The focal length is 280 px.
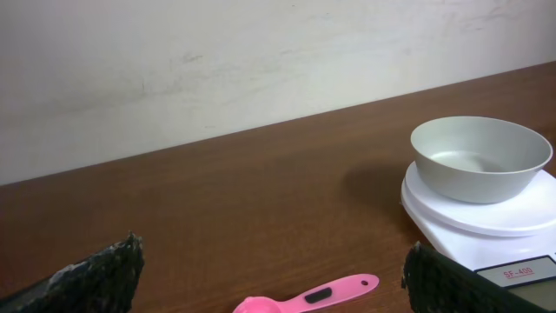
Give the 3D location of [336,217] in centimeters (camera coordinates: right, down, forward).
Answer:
(7.2, 7.5, 34.9)

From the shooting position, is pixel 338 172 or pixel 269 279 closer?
pixel 269 279

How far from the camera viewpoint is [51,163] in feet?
1.93

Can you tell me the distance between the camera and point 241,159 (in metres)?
0.52

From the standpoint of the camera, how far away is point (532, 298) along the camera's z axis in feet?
0.70

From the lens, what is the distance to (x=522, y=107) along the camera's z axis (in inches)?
20.32

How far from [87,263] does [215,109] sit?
0.55 m

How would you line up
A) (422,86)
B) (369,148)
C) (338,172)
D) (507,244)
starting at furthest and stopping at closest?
(422,86) → (369,148) → (338,172) → (507,244)

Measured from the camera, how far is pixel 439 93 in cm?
63.6

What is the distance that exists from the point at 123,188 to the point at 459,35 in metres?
0.76

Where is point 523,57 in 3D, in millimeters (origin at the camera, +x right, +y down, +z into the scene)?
(590, -238, 672)

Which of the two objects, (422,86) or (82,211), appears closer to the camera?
(82,211)

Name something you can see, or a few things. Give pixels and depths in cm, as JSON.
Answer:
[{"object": "scoop", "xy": [313, 296], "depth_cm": 26.3}, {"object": "bowl", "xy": [479, 158], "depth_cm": 33.0}]

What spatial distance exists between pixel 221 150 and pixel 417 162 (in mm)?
367

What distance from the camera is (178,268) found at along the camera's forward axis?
12.55 inches

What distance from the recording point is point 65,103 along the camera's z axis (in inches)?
21.30

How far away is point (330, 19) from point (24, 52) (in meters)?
0.56

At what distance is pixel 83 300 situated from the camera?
2.67 inches
